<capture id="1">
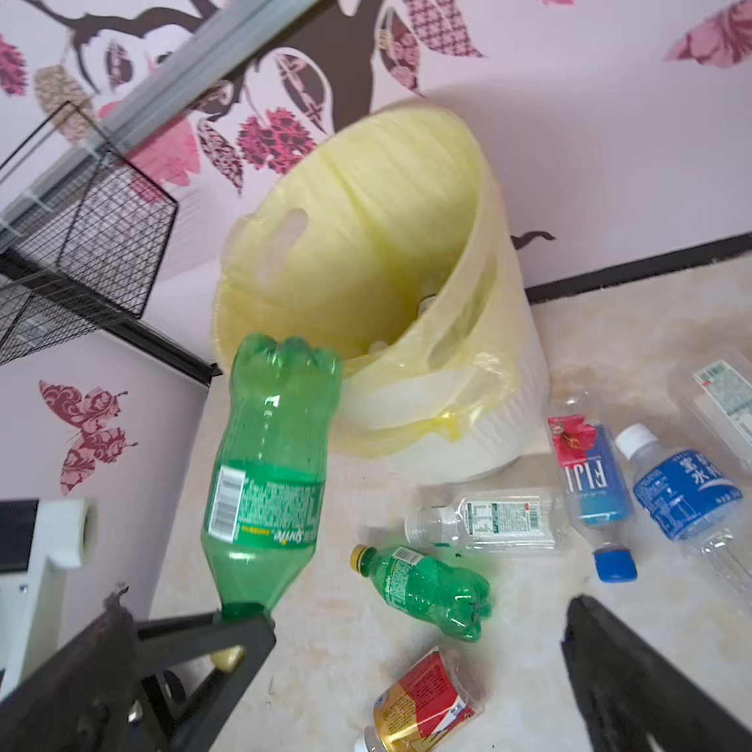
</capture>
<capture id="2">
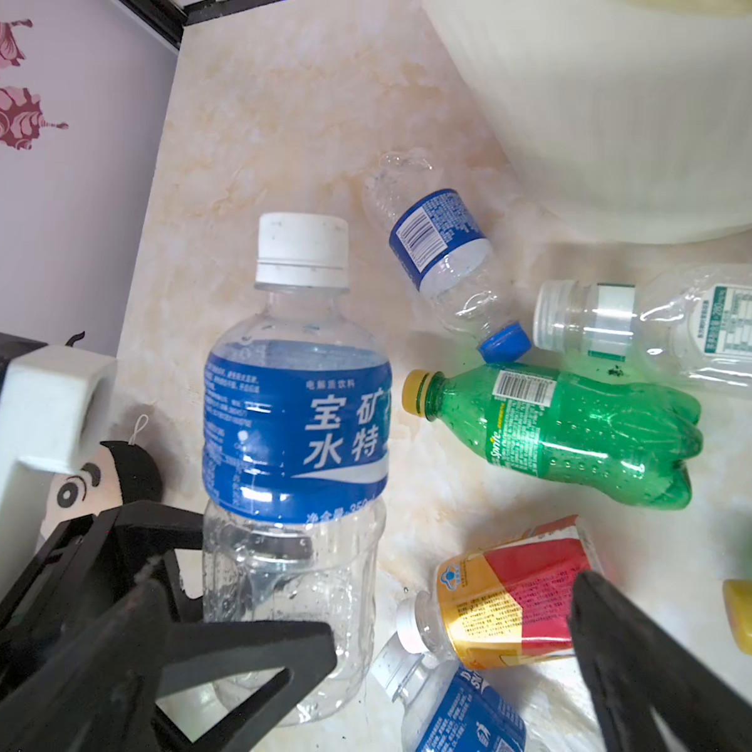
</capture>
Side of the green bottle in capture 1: left.
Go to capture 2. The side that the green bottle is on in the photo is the right.
